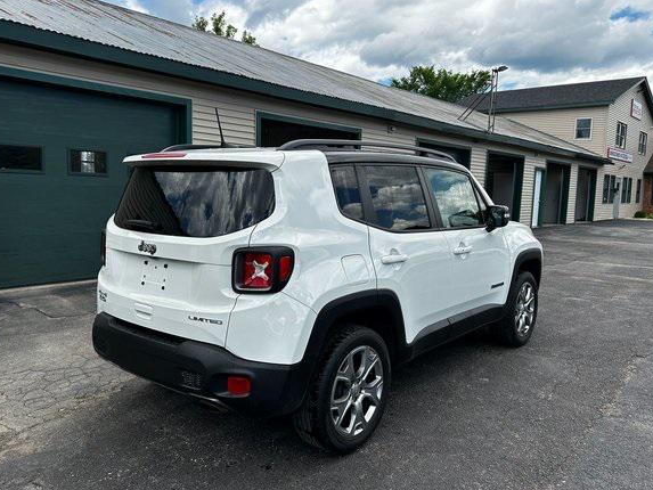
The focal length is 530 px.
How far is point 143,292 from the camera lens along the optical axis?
118 inches

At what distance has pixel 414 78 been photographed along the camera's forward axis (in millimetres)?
53213

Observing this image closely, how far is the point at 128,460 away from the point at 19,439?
0.80 metres

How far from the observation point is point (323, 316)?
2.81 metres

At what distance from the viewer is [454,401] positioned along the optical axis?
3910 millimetres

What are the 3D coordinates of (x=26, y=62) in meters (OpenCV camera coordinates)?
(-3.74, -2.28, 6.55)

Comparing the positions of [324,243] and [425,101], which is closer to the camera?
[324,243]

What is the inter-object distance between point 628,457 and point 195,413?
108 inches

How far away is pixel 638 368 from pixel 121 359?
4.38 metres

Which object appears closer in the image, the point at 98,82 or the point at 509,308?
the point at 509,308

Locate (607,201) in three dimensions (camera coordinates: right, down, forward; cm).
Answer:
(1609, -250, 3036)

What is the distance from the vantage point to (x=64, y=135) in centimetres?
712

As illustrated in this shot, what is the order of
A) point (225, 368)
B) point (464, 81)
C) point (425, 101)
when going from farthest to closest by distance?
point (464, 81)
point (425, 101)
point (225, 368)

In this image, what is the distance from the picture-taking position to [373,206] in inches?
132

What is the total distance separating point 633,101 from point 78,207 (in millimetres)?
33845

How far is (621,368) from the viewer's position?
4742mm

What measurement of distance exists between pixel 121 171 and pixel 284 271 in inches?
237

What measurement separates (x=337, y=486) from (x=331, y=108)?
8756 mm

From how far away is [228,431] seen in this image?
3385 millimetres

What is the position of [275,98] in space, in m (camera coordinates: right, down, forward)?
(-0.93, -2.65, 9.54)

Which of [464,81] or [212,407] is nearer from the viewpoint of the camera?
[212,407]

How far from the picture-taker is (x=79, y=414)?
357 cm

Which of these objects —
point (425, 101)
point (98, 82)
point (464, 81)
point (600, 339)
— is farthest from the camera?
point (464, 81)
